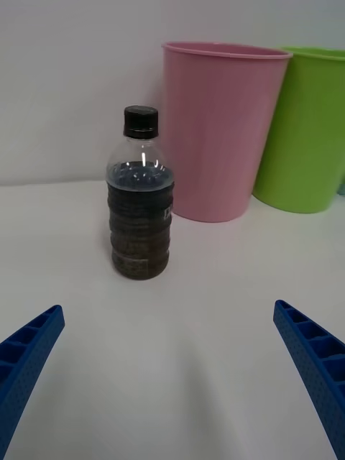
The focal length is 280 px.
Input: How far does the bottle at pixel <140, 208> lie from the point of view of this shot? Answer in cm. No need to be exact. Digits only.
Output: 27
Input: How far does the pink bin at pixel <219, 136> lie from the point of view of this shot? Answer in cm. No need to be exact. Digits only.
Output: 35
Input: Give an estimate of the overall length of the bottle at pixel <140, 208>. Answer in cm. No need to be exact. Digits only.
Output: 18
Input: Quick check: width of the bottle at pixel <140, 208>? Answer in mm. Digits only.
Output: 63
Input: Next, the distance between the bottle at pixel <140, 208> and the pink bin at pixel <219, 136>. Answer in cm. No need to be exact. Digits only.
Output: 16
